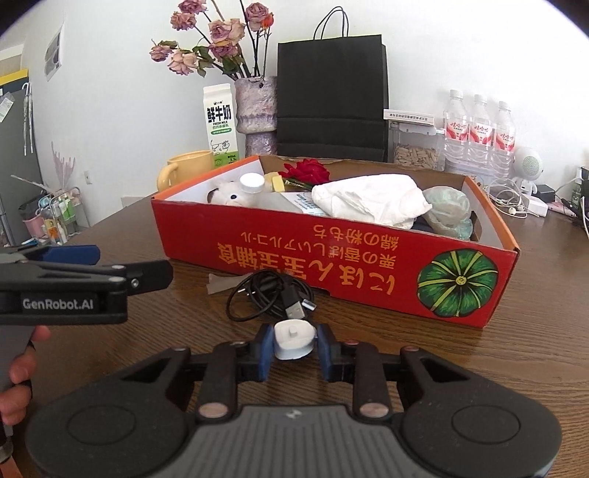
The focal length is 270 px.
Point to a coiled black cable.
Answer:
[267,298]

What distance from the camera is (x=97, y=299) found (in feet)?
0.296

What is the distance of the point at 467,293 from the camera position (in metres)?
0.166

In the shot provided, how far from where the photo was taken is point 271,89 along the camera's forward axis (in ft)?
1.837

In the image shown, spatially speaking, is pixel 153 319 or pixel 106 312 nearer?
pixel 106 312

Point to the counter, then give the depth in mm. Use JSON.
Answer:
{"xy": [515, 349], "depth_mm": 153}

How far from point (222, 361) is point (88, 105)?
1.670m

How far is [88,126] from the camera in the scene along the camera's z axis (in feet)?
3.386

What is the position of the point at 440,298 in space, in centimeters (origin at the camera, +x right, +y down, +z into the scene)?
(10.5, 2.4, 17.8)

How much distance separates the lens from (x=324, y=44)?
456 millimetres

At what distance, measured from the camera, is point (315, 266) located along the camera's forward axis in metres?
0.208

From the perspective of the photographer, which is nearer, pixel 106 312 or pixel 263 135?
pixel 106 312

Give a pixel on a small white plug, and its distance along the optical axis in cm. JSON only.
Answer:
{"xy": [295, 340], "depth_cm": 12.7}

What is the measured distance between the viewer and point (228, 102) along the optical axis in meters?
0.568

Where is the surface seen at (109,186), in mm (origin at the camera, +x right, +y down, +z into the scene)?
(-997, -426, 1182)

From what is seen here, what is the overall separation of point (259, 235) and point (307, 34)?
0.662 m

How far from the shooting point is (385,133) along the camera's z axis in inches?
20.19

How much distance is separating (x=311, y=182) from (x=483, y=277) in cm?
19.8

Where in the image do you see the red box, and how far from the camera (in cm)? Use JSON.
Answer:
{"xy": [368, 272], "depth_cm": 19.2}

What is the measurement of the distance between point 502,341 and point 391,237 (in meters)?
0.127

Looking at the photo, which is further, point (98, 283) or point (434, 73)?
point (434, 73)
